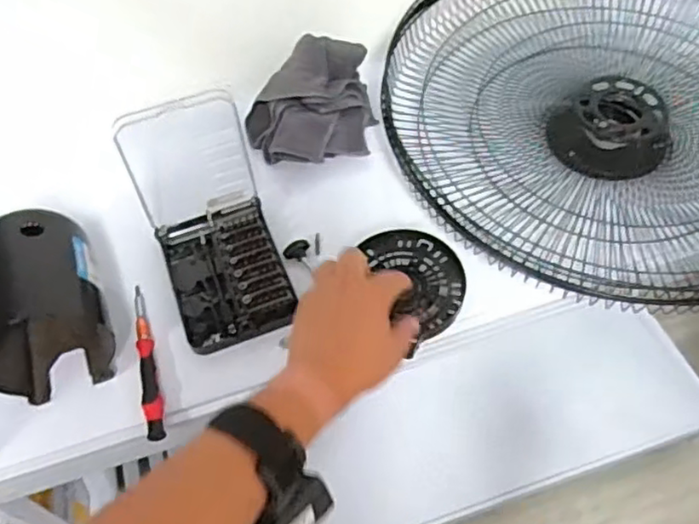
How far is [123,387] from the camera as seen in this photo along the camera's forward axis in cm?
57.2

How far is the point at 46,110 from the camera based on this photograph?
71.0cm

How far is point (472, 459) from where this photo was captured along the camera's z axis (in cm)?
135.6

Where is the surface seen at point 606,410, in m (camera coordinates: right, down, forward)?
(0.515, 0.298, 1.315)

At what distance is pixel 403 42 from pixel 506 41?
0.127 meters

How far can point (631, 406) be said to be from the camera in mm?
1310

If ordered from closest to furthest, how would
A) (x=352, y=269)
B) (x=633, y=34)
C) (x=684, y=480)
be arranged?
(x=352, y=269) → (x=633, y=34) → (x=684, y=480)

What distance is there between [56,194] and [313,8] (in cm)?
39.5

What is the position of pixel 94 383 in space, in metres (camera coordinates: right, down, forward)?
(-0.236, 0.112, 0.590)

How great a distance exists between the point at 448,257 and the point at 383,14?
41.0cm

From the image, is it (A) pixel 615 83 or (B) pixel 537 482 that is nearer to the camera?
(A) pixel 615 83

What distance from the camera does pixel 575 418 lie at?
4.335 feet

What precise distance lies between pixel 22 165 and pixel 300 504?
0.540m

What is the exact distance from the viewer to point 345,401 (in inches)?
17.51

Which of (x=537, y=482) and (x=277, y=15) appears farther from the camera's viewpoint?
(x=537, y=482)

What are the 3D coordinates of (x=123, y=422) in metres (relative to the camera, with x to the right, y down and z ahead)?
(-0.195, 0.138, 0.550)

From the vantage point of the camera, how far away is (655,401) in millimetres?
1308

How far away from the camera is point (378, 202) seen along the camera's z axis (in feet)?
2.357

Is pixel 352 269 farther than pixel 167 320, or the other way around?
pixel 167 320

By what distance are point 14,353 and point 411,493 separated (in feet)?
3.249

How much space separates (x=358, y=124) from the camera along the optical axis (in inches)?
29.07

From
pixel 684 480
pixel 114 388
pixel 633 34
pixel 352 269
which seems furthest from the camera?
pixel 684 480

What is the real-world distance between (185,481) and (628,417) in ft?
3.879
